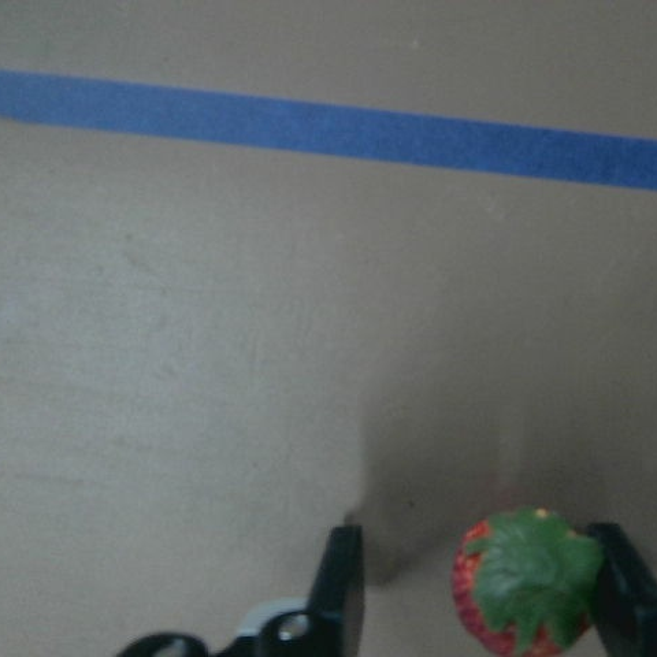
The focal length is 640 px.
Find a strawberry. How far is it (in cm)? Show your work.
Pixel: (524, 571)
Edges: (453, 567), (590, 597)
Apparent span = √((590 - 453)² + (597 - 567)²) = 140 px
Actual span ≈ 2.8 cm
Depth = focal length × actual span / apparent span = 640 × 2.8 / 140 = 12.8 cm
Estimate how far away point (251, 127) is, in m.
0.134
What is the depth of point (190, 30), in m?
0.130
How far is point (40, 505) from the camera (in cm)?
15.4
